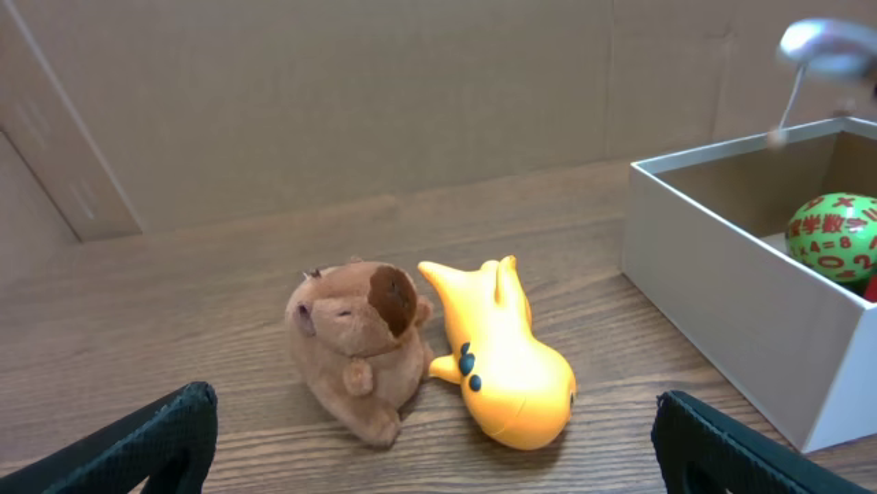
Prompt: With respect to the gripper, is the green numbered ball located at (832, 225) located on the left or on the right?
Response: Right

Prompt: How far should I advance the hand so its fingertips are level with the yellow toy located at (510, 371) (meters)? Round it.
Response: Roughly 0.11 meters

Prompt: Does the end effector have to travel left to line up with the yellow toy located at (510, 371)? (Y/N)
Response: N

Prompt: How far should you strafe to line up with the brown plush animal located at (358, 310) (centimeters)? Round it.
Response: Left by 4 centimeters

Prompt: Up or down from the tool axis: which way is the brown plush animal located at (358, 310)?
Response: Down

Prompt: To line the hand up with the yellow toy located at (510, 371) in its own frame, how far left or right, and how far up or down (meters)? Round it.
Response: Right by 0.04 meters, down by 0.09 meters

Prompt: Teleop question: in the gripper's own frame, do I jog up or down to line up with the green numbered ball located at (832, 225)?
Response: Down

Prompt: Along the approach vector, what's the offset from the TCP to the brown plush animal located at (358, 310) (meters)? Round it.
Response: Roughly 0.13 meters

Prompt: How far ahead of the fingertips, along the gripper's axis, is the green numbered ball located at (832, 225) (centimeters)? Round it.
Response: Roughly 21 centimeters

